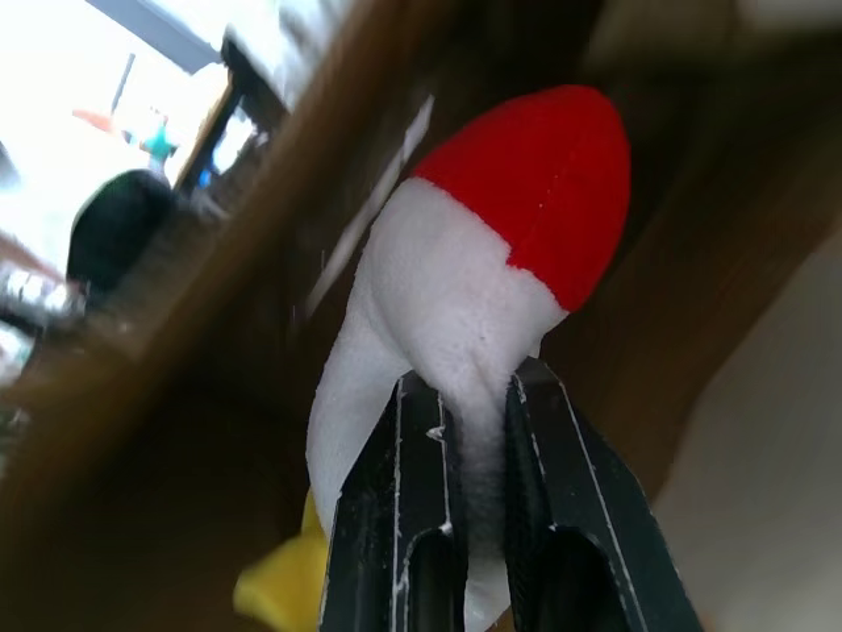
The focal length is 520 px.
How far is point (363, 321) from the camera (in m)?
0.097
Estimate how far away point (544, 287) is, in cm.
7.9
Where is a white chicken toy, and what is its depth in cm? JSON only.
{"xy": [434, 329], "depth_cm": 7.7}
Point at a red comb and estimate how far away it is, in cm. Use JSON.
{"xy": [546, 190], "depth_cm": 7.9}
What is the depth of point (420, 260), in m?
0.080
